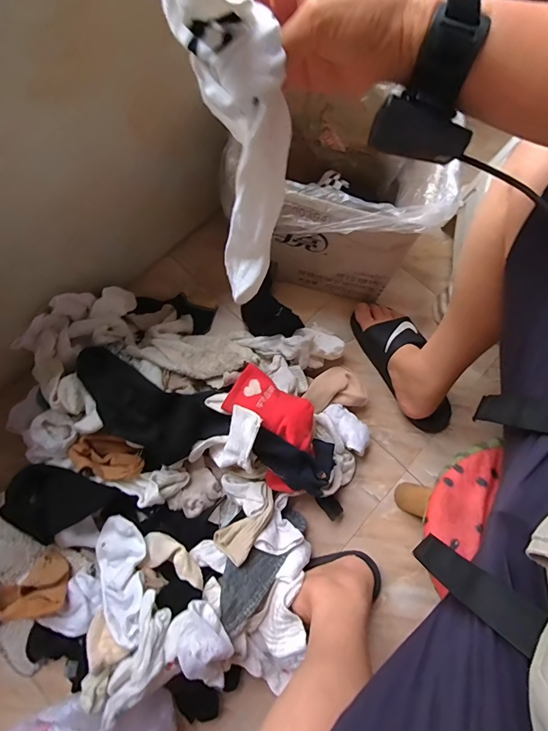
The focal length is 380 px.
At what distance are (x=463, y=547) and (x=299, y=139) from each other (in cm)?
68.2

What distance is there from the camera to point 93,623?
1.667 feet

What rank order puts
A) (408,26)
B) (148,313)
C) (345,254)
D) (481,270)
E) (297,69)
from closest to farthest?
(408,26)
(297,69)
(481,270)
(345,254)
(148,313)

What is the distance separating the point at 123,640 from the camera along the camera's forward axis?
0.474 meters

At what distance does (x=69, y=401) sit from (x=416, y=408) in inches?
20.61

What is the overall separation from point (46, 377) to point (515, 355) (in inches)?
24.29

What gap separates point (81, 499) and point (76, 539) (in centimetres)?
5.5

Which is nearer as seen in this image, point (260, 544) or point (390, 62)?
point (390, 62)

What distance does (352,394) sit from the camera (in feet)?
2.072

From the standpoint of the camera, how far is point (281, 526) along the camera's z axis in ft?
1.852

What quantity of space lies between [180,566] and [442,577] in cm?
33.0

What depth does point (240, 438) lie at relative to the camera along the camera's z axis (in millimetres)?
520

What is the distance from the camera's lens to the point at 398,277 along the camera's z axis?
74.9 cm

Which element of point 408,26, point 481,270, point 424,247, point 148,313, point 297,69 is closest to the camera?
point 408,26

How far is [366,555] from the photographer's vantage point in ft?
1.971

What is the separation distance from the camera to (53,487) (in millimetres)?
535

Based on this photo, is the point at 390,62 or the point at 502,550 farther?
the point at 502,550

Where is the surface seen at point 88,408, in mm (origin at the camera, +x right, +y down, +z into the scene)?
(-263, 60, 542)

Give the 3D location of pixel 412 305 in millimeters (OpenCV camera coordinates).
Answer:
(265, -116, 731)

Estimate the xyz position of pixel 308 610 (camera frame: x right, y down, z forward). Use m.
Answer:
(0.047, 0.330, 0.513)

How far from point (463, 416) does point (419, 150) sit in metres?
0.492

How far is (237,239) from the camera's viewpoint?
14.15 inches
